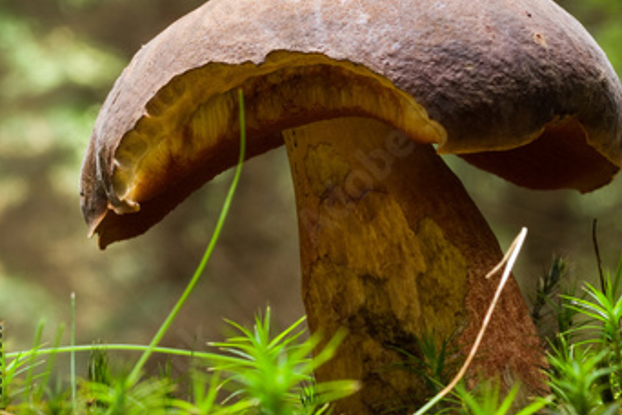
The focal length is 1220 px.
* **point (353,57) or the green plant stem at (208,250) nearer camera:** the green plant stem at (208,250)
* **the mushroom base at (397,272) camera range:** 27.0cm
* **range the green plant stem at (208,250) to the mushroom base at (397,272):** 9.2cm
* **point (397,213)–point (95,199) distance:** 6.6cm
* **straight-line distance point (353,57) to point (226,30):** 2.7cm
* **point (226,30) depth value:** 23.8cm
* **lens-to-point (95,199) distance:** 26.5cm
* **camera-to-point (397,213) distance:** 27.3cm
